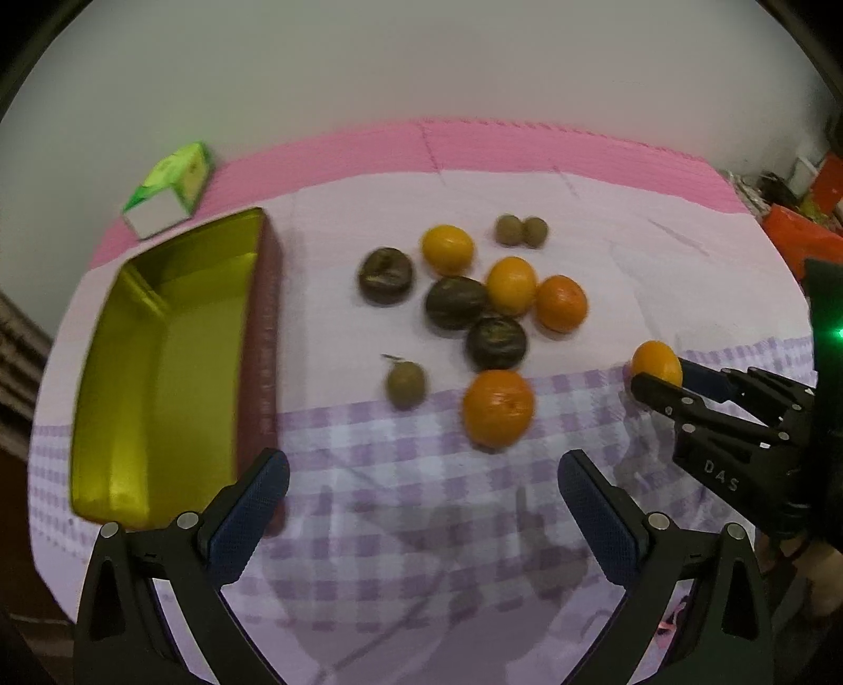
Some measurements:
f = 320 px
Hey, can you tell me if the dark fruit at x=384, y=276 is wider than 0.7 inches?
Yes
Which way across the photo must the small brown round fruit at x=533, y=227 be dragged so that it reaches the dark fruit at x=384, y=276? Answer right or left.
Left
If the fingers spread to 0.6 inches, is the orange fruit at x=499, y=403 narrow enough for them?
No
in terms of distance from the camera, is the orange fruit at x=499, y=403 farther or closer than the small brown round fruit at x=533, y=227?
Closer
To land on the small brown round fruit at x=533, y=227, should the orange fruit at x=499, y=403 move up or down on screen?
Up
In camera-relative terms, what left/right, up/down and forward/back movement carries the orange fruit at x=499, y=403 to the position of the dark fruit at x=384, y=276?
Left by 2.5 inches, then up by 3.0 inches, then forward by 2.1 inches
